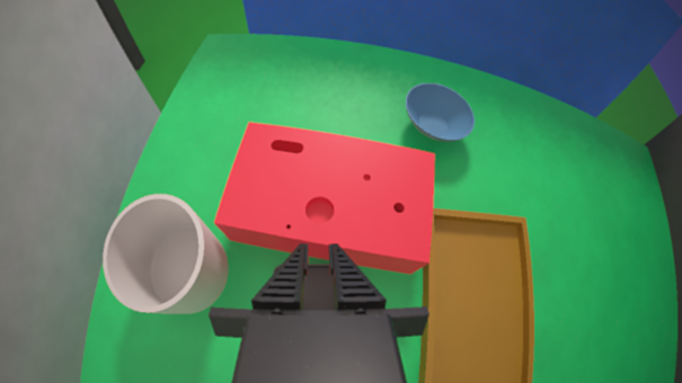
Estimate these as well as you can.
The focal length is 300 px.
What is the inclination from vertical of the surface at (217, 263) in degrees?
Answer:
3
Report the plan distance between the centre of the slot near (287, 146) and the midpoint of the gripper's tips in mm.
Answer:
131
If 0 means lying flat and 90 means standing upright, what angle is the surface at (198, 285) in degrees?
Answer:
89
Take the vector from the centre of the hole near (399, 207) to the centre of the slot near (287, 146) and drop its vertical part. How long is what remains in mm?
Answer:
127
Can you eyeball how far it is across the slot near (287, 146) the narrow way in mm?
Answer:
14
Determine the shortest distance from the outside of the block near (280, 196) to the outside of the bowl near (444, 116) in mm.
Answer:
44
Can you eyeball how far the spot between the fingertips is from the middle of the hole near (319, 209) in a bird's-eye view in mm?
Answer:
57
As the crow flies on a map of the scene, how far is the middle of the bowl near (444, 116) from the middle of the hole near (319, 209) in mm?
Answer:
217
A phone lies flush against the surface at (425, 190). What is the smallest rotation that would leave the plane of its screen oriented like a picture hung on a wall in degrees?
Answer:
90
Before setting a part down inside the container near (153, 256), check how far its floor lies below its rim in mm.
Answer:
80
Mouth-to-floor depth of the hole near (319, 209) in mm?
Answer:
11
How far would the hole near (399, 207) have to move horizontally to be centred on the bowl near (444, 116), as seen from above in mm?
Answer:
169
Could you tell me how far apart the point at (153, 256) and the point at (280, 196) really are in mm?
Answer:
170
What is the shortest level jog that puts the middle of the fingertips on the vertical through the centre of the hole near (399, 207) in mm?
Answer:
97
